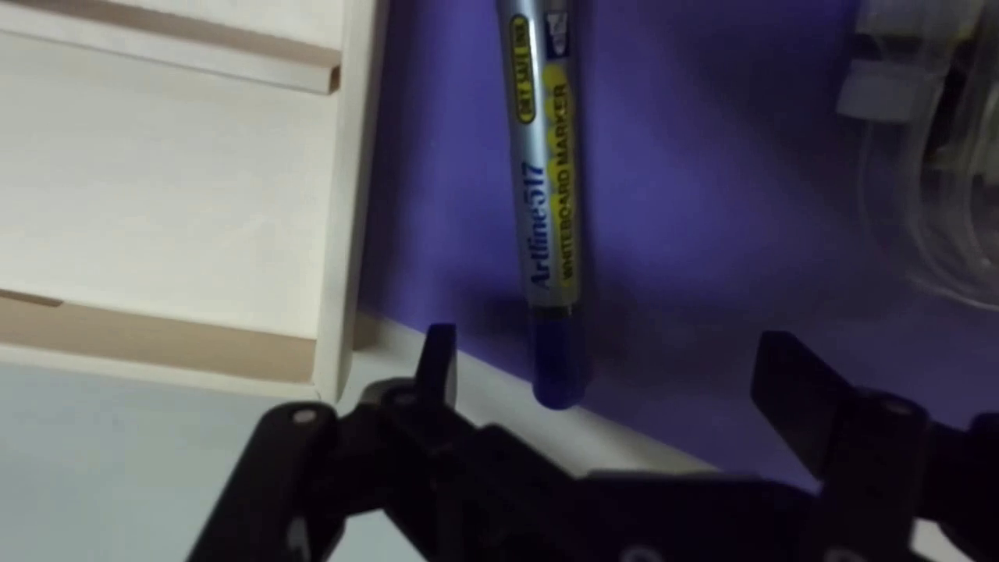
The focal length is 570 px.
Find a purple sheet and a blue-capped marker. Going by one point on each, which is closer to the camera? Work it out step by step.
Purple sheet: at (702, 249), depth ≈ 17.7 cm
Blue-capped marker: at (545, 202), depth ≈ 15.1 cm
Depths: 15.1 < 17.7
Answer: blue-capped marker
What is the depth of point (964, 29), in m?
0.132
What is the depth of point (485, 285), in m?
0.180
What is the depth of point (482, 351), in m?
0.191
